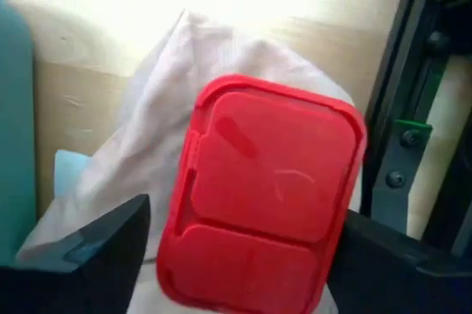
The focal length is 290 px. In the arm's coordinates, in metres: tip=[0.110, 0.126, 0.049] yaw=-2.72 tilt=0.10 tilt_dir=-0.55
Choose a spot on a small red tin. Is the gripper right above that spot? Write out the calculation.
Small red tin: at (266, 192)
Spot straight below the gripper: (232, 206)
Offset right in the image ≈ 0.008 m
Offset up in the image ≈ 0.017 m
Image right, in the arm's axes = (cos(yaw), sin(yaw)) = (cos(-2.72), sin(-2.72)) = (-0.912, -0.409)
Image up, in the arm's axes = (-sin(yaw), cos(yaw)) = (0.409, -0.912)
Move = offset right · image right + offset up · image up = 0.008 · (-0.912, -0.409) + 0.017 · (0.409, -0.912) = (0.000, -0.019) m
Target = tip + move = (0.110, 0.126) + (0.000, -0.019) = (0.110, 0.107) m
Distance to move = √(0.000² + (-0.019)²) = 0.019 m
Lined up (within 0.02 m)? 0.019 < 0.02, so yes
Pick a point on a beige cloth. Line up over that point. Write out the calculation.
Beige cloth: at (162, 97)
Spot straight below the gripper: (232, 206)
Offset right in the image ≈ -0.037 m
Offset up in the image ≈ 0.037 m
Image right, in the arm's axes = (cos(yaw), sin(yaw)) = (cos(-2.72), sin(-2.72)) = (-0.912, -0.409)
Image up, in the arm's axes = (-sin(yaw), cos(yaw)) = (0.409, -0.912)
Move = offset right · image right + offset up · image up = -0.037 · (-0.912, -0.409) + 0.037 · (0.409, -0.912) = (0.049, -0.019) m
Target = tip + move = (0.110, 0.126) + (0.049, -0.019) = (0.159, 0.107) m
Distance to move = √(0.049² + (-0.019)²) = 0.053 m
Lined up before the move (within 0.02 m)? 0.053 ≥ 0.02, so no
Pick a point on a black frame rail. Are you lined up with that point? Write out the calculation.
Black frame rail: at (414, 105)
Spot straight below the gripper: (232, 206)
Offset right in the image ≈ 0.090 m
Offset up in the image ≈ 0.035 m
Image right, in the arm's axes = (cos(yaw), sin(yaw)) = (cos(-2.72), sin(-2.72)) = (-0.912, -0.409)
Image up, in the arm's axes = (-sin(yaw), cos(yaw)) = (0.409, -0.912)
Move = offset right · image right + offset up · image up = 0.090 · (-0.912, -0.409) + 0.035 · (0.409, -0.912) = (-0.068, -0.069) m
Target = tip + move = (0.110, 0.126) + (-0.068, -0.069) = (0.042, 0.057) m
Distance to move = √((-0.068)² + (-0.069)²) = 0.097 m
Lined up (within 0.02 m)? 0.097 ≥ 0.02, so no
